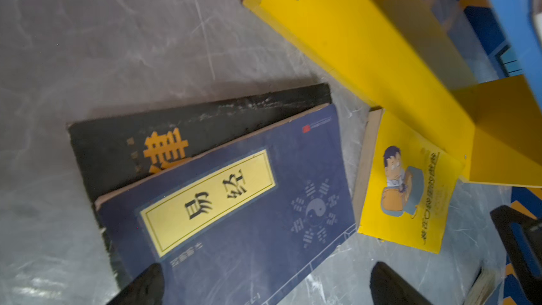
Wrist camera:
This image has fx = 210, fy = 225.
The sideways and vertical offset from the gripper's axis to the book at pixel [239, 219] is 0.8 inches left and 1.0 inches down.
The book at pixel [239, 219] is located 2.7 inches from the end effector's fingertips.
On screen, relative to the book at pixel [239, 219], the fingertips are lower.
